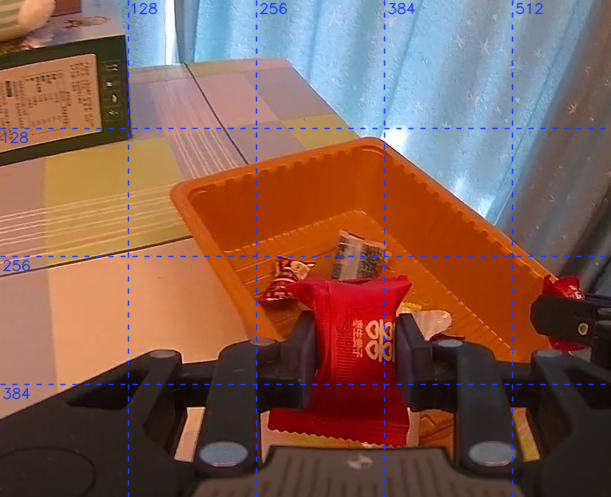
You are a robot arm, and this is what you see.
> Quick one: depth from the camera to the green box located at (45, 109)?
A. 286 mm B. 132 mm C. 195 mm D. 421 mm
D
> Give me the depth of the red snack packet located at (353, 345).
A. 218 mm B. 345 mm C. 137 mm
C
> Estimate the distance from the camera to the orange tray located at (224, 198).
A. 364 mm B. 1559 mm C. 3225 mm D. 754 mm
A
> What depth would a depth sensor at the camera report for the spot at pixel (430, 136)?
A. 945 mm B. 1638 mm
A
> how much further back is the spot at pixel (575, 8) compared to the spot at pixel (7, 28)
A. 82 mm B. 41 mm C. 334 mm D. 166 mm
C
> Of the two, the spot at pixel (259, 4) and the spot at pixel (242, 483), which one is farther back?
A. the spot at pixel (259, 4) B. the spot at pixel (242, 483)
A
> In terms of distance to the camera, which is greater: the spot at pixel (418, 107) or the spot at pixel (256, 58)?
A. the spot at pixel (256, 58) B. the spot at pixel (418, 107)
B
